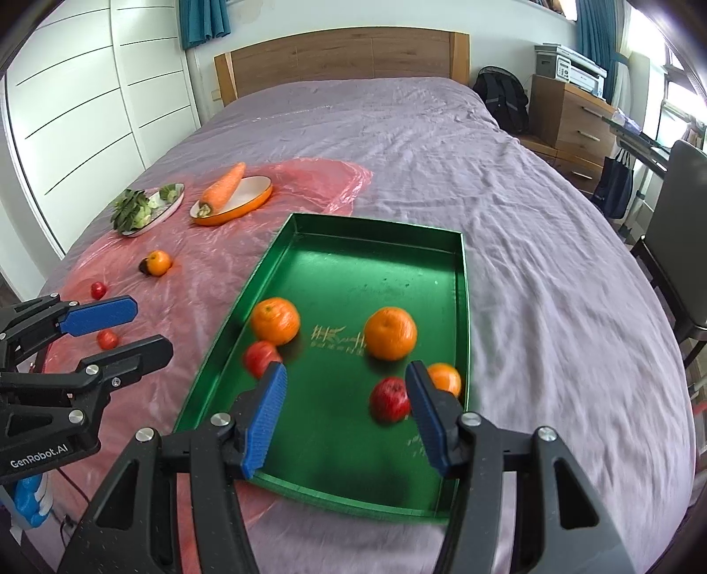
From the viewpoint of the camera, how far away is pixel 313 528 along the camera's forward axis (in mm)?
143

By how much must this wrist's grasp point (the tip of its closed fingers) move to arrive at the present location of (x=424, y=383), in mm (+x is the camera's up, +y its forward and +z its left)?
(3, -31, -29)

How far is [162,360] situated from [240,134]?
1004 mm

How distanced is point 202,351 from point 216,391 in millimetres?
48

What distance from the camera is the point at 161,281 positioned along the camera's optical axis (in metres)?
0.333

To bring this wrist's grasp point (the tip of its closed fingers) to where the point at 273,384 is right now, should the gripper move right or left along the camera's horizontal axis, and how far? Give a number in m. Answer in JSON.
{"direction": "left", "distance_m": 0.030}

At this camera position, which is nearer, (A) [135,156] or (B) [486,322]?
(B) [486,322]

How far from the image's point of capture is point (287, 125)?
0.818 m

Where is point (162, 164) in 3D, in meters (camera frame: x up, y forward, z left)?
(0.493, 0.764, 0.689)

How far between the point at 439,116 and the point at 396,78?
17.71 inches

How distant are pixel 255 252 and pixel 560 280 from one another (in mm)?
398

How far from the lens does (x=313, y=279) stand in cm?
30.6

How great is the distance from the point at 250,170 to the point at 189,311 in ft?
1.301

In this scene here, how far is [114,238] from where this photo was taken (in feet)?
1.484

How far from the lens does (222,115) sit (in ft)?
3.663

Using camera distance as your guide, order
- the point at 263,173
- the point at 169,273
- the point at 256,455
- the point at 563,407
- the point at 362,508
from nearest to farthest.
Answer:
the point at 256,455 < the point at 362,508 < the point at 563,407 < the point at 169,273 < the point at 263,173

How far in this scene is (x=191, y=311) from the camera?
0.903 ft

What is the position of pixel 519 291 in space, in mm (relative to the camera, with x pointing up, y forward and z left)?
(5, 264, -198)

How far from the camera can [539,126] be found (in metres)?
1.059

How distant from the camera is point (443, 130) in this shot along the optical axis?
71.6 centimetres

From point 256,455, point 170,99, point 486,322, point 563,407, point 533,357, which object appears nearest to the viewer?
point 256,455

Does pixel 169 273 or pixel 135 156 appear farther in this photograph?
pixel 135 156

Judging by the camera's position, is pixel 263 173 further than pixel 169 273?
Yes

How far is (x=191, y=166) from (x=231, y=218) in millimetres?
468

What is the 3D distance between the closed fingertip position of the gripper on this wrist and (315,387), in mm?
106

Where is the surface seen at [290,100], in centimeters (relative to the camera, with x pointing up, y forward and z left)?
(93.9, 104.0, 26.6)

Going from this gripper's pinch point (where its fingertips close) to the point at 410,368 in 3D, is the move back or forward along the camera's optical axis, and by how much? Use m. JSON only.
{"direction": "back", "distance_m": 0.018}
